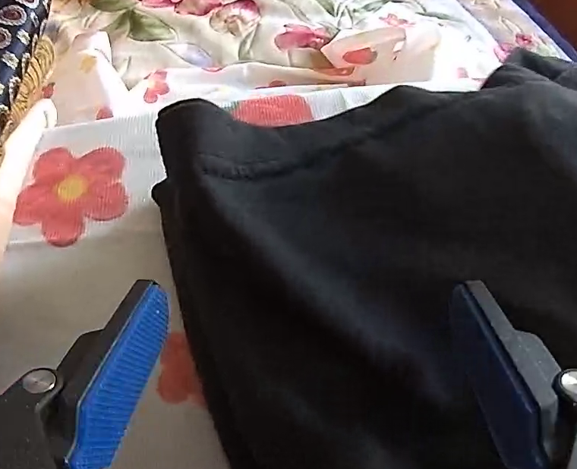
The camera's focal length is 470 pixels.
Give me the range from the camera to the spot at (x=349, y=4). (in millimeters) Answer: About 764 mm
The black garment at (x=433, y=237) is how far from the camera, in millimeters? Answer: About 131 mm
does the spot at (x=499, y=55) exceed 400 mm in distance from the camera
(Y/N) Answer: Y
